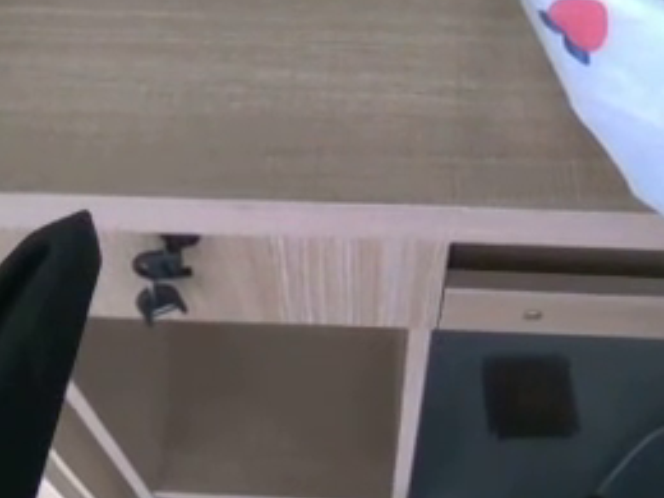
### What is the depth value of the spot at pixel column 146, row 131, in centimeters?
41.2 cm.

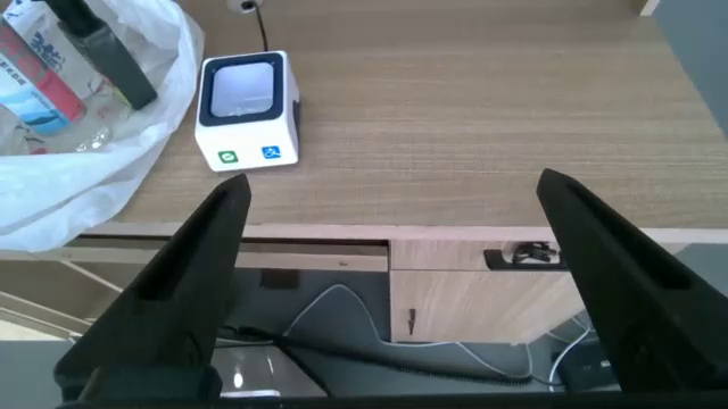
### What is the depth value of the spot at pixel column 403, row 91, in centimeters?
47.2 cm.

